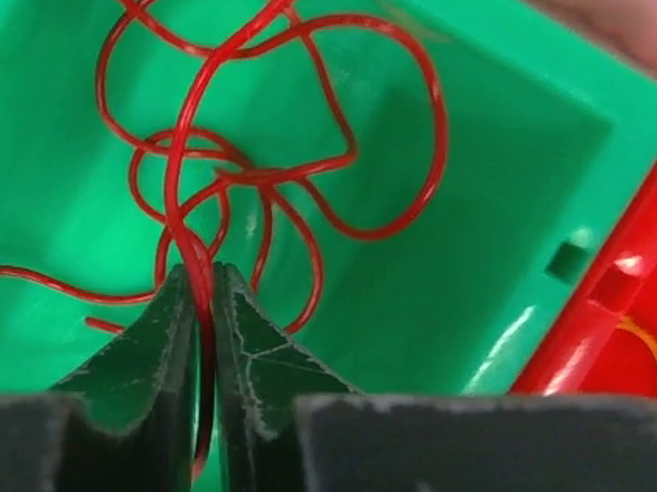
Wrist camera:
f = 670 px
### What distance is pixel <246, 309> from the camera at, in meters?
0.111 m

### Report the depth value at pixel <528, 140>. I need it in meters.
0.147 m

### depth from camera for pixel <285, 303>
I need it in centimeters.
19.9 cm

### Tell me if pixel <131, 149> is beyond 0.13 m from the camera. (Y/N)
Y

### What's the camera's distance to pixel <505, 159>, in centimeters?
15.5 cm

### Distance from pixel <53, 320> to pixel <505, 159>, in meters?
0.128 m

